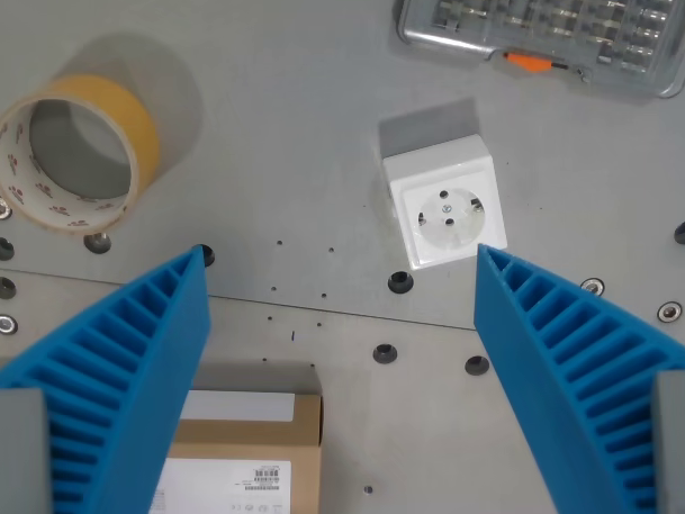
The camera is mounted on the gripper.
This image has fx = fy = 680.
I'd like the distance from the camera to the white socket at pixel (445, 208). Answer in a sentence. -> It's about 423 mm away.
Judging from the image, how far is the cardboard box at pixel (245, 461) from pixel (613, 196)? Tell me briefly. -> About 307 mm apart.
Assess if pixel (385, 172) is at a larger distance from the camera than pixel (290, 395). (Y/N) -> N
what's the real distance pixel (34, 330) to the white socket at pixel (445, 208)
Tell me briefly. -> About 308 mm apart.
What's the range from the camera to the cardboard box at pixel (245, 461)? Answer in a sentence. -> Its depth is about 469 mm.
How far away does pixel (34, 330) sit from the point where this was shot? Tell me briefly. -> About 495 mm from the camera.
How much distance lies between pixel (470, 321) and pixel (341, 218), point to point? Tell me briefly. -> Roughly 125 mm in a straight line.
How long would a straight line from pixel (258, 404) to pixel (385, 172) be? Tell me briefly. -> Close to 201 mm.
